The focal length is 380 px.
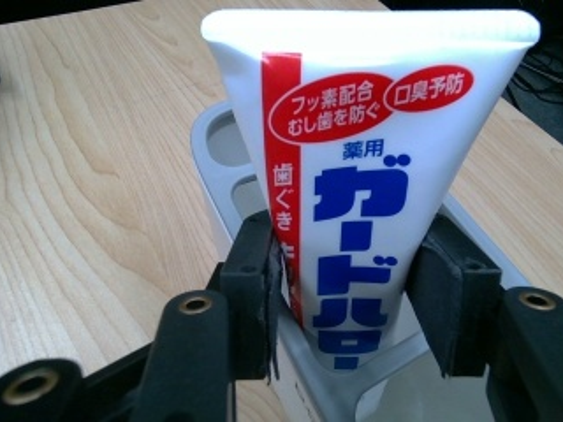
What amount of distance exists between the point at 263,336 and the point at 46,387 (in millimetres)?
35

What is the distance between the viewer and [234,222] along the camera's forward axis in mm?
105

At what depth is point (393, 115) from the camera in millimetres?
61

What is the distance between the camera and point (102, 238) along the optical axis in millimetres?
248

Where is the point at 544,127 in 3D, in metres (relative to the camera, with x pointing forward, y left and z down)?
(1.369, -1.001, -0.318)

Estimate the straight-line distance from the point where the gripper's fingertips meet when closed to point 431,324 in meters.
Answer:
0.04

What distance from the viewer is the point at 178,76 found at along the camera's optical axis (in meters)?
0.34

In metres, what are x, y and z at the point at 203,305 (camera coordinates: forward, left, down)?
(0.071, 0.014, 0.017)

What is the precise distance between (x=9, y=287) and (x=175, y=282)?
91mm

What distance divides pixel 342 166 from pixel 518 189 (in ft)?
0.94

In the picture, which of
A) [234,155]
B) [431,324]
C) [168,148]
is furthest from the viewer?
[168,148]

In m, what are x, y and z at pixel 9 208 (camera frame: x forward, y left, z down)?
(0.258, 0.173, -0.002)

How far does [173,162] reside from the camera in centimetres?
28.7

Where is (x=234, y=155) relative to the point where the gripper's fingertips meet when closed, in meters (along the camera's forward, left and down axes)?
(0.038, 0.036, -0.030)

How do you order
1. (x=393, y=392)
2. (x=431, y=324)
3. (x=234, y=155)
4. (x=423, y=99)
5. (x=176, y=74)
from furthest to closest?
1. (x=176, y=74)
2. (x=393, y=392)
3. (x=234, y=155)
4. (x=431, y=324)
5. (x=423, y=99)

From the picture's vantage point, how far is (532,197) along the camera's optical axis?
287mm

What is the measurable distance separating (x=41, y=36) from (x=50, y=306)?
0.27 meters

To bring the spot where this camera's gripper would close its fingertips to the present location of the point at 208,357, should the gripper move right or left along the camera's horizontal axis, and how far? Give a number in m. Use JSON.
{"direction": "left", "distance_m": 0.029}

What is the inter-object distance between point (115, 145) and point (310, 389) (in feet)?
0.83

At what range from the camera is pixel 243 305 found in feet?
0.24

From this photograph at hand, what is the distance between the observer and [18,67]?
0.34 m

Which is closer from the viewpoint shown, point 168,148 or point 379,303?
point 379,303

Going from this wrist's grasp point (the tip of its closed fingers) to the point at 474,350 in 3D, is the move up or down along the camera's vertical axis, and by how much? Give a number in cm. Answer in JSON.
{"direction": "down", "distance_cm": 1.9}

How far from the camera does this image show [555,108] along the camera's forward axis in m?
1.44

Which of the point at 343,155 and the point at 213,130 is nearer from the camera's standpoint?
the point at 343,155

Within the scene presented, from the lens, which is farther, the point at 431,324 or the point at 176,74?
the point at 176,74

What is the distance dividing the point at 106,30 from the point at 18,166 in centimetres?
17.4
